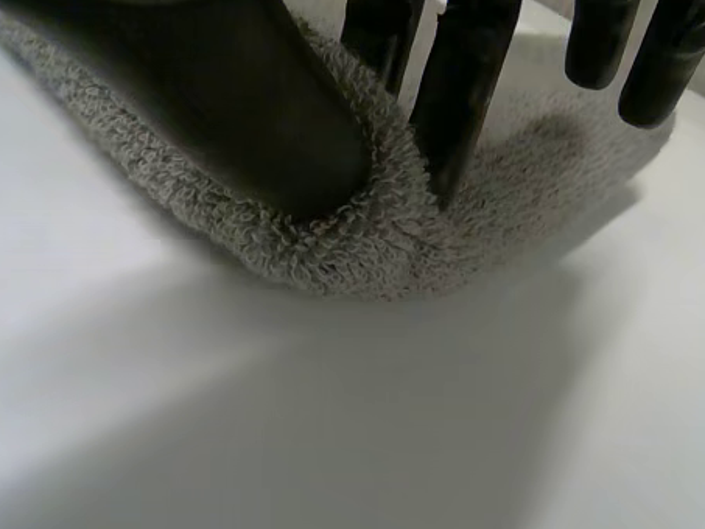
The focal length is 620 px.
Work out how far pixel (505, 442) is from the camera's viewpoint.
Options: 19 cm | 9 cm
19 cm
Can you tell how far pixel (578, 455) is from the camera?
Options: 11 cm | 7 cm | 19 cm | 32 cm
19 cm
Distance of pixel (419, 478) from camera < 40 cm?
Options: No | Yes
Yes
What's the range from the camera to pixel (436, 450)?
Options: 29 cm | 18 cm
18 cm
Which of pixel (637, 409) or pixel (501, 456) is the shorter distance from the camera?
Options: pixel (501, 456) | pixel (637, 409)
pixel (501, 456)
